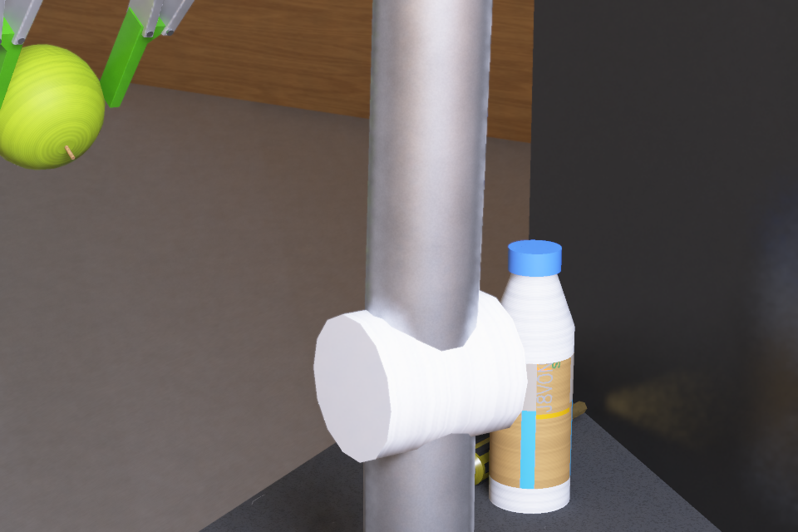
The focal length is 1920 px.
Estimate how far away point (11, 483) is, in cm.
315.0
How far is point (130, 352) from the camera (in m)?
3.796
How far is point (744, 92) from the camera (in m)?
1.004
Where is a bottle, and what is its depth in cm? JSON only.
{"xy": [547, 411], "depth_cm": 108.0}
